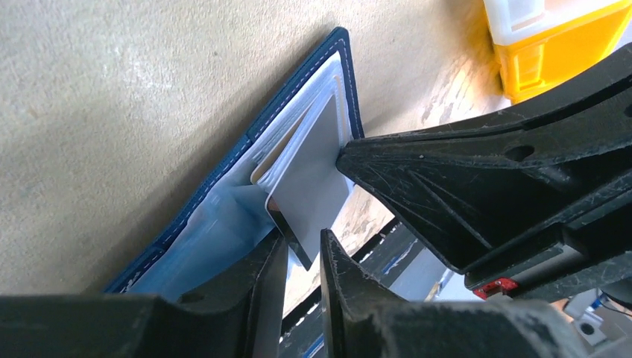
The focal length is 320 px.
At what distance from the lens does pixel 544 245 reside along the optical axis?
11.5 centimetres

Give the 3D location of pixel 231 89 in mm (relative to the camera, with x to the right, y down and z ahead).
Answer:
(-30, -31, 108)

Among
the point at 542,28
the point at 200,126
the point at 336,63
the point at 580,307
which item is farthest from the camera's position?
the point at 580,307

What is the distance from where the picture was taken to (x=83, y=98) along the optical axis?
78mm

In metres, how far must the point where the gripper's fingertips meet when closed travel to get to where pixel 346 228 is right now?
0.090

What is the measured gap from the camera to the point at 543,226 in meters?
0.117

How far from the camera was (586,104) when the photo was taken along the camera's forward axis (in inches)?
4.50

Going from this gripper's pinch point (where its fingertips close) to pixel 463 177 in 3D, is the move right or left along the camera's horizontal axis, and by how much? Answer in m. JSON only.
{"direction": "right", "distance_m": 0.068}

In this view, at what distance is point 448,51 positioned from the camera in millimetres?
224

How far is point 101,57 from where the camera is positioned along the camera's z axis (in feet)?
0.251

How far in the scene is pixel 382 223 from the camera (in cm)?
29.0

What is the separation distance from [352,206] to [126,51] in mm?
167

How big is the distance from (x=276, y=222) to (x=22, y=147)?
8.8 cm

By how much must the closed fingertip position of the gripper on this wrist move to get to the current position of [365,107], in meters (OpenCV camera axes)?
(0.032, -0.065, 0.028)

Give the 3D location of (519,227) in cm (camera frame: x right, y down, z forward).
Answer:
(8.0, 1.8, 12.7)

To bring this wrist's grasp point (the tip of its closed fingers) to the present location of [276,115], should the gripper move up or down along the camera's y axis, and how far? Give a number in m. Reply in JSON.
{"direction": "up", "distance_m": 0.050}

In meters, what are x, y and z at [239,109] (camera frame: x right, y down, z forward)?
(-0.029, -0.026, 0.114)

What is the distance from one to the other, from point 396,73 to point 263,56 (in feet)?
0.322

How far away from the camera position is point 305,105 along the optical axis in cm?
13.0

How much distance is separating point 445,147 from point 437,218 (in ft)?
0.122

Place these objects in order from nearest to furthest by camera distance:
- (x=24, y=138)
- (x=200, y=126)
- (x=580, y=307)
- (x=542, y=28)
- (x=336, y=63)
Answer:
(x=24, y=138)
(x=200, y=126)
(x=336, y=63)
(x=542, y=28)
(x=580, y=307)

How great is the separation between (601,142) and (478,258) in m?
0.066

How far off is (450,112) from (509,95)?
0.072 meters

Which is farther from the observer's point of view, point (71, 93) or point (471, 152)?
point (471, 152)

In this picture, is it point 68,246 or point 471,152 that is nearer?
point 68,246

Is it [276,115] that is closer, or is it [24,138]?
[24,138]

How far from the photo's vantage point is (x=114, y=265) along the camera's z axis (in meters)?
0.105
